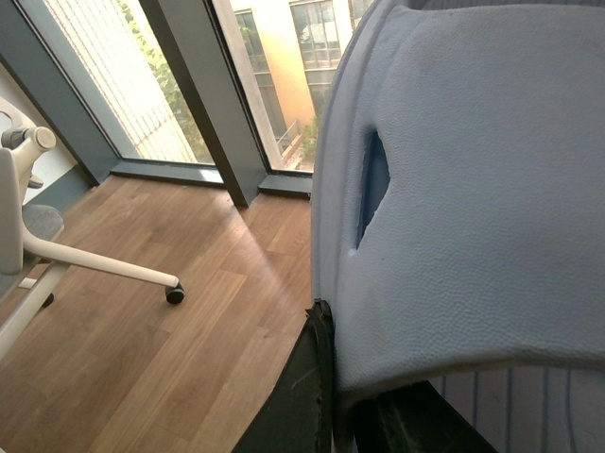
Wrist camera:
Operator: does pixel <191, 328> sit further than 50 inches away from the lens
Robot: No
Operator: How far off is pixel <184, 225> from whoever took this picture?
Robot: That's 49.2 inches.
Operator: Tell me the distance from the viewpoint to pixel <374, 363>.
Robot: I'd say 2.6 inches.
